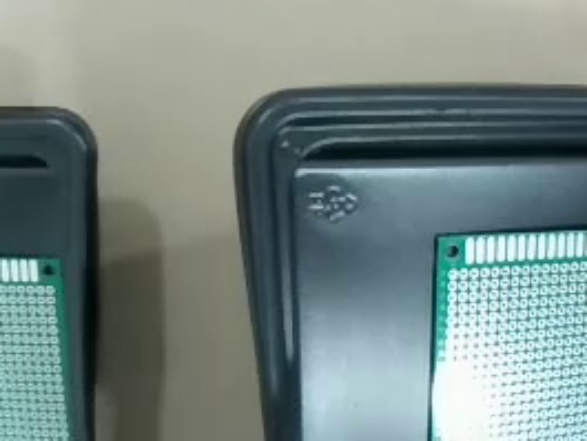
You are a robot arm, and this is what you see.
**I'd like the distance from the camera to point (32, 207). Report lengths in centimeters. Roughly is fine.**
18 cm

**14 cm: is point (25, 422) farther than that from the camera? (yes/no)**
yes

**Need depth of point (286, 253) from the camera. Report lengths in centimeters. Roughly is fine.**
12 cm

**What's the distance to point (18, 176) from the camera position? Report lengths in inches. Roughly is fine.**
7 in

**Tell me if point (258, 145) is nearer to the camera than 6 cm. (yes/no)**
no

